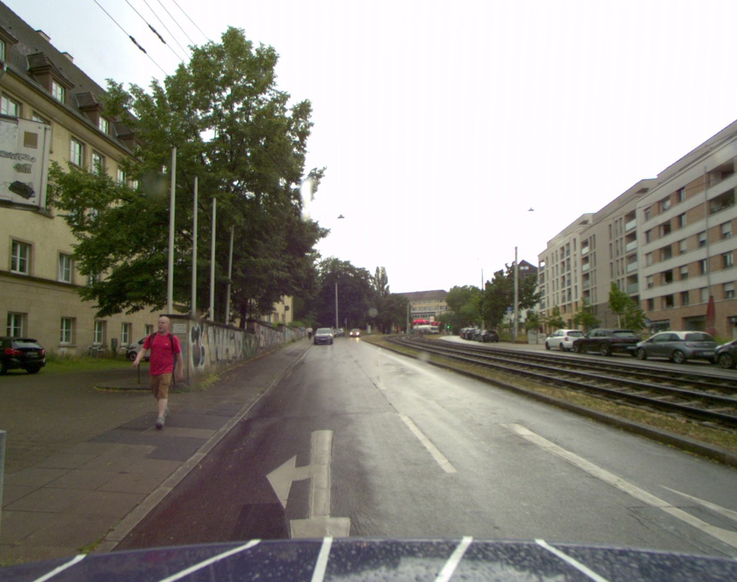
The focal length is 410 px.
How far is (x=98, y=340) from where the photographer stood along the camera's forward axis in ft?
87.4

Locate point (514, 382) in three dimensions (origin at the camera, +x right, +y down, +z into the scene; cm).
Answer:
(386, 252, 1147)

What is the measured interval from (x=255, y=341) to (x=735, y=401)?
16.4 m

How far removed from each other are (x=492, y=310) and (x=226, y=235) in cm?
4551

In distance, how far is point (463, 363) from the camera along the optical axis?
59.4ft

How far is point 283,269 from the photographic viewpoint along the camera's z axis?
63.6 ft

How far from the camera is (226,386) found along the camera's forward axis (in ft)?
36.6

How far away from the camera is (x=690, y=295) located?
161ft

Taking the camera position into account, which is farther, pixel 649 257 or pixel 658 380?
pixel 649 257

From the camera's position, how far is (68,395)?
10016 millimetres

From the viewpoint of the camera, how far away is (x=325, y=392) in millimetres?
10769

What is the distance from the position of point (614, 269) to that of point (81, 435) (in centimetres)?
7285

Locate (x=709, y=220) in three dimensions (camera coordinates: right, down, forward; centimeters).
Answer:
(3379, -683, 4626)

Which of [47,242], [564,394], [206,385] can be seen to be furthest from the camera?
[47,242]

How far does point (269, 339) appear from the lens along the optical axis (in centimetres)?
2342

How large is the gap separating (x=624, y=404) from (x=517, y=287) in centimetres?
4158

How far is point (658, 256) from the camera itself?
179 ft

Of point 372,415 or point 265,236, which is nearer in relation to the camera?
point 372,415

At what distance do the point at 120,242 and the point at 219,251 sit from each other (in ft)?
13.0

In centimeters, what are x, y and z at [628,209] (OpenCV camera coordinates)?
(3514, -1076, 6217)

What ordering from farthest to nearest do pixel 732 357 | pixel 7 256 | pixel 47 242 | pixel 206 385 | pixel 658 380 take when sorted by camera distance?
pixel 47 242 > pixel 7 256 > pixel 732 357 > pixel 658 380 > pixel 206 385

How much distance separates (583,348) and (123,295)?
26550 millimetres

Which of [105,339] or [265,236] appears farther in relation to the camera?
[105,339]
